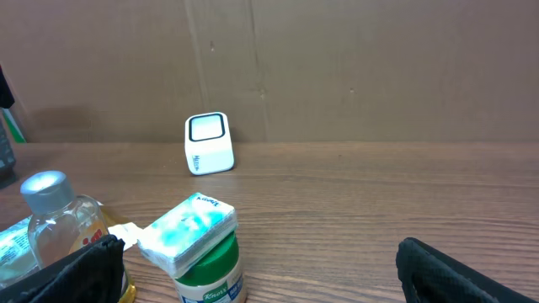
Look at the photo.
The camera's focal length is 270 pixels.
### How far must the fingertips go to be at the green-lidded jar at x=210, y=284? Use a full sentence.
Distance from the claw tips to the green-lidded jar at x=210, y=284 is estimated at 16.8 centimetres.

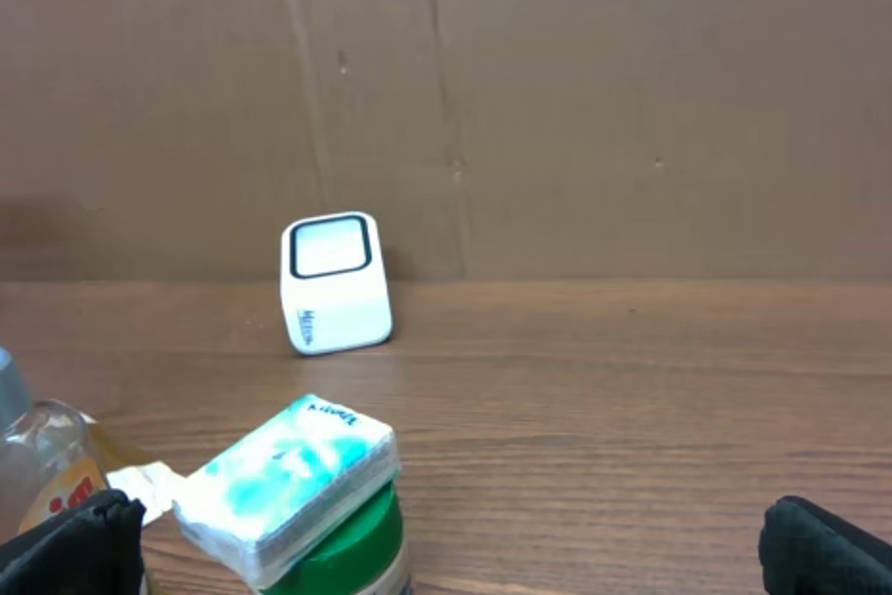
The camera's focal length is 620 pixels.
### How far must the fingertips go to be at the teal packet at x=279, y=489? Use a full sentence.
Distance from the claw tips to the teal packet at x=279, y=489 is estimated at 14.7 centimetres.

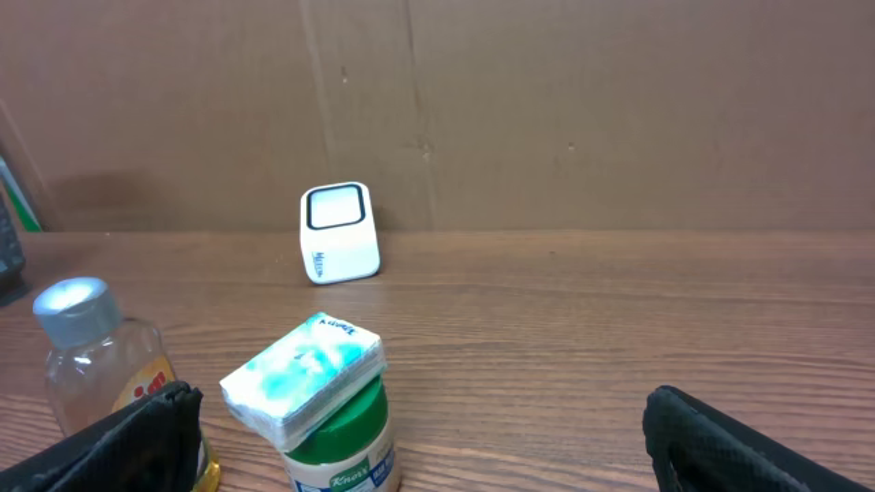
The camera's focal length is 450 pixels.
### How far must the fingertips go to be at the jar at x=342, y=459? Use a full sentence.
Distance from the claw tips to the jar at x=342, y=459 is estimated at 16.6 centimetres.

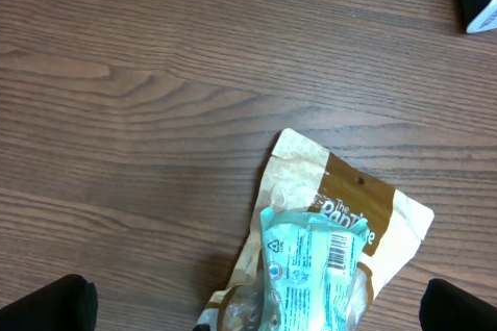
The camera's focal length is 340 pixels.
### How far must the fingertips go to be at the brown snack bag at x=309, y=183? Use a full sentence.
Distance from the claw tips to the brown snack bag at x=309, y=183 is estimated at 17.5 centimetres.

